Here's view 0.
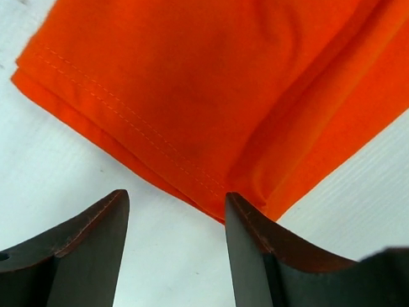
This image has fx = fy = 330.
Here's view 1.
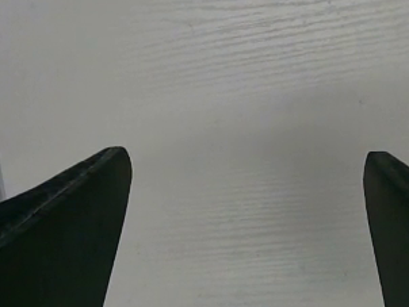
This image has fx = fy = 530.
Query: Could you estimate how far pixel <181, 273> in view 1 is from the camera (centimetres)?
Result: The depth is 33.2 centimeters.
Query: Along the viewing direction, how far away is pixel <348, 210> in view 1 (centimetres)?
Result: About 30.5 centimeters.
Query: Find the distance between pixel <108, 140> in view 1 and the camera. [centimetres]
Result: 32.8 centimeters, roughly.
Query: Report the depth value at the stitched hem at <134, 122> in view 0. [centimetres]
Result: 18.4 centimeters, roughly.
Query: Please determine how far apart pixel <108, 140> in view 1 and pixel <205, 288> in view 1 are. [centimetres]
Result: 10.7 centimeters
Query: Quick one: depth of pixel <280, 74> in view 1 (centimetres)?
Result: I'd estimate 30.0 centimeters.
